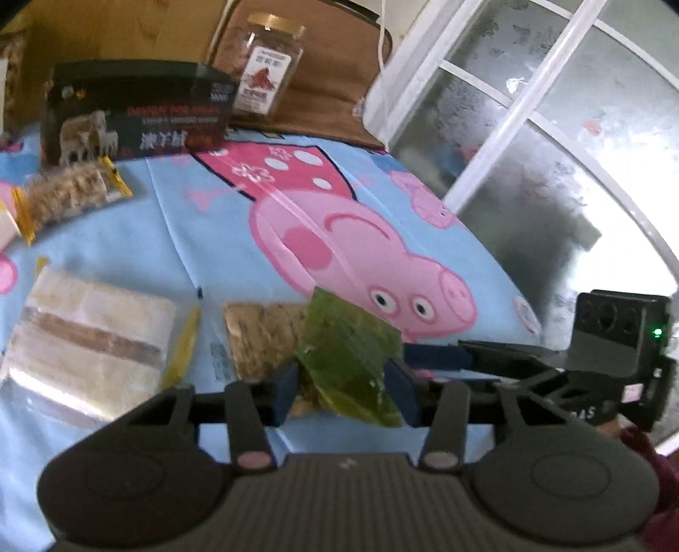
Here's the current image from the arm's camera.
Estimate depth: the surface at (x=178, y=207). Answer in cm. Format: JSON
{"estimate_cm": 21}

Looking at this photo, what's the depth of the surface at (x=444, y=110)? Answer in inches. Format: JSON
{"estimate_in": 23}

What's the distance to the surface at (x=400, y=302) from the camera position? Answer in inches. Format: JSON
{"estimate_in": 10}

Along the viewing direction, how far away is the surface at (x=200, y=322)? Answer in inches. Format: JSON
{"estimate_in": 6}

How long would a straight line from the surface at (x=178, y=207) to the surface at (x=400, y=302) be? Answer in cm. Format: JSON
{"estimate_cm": 19}

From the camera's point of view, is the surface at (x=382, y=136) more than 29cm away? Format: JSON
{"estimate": true}

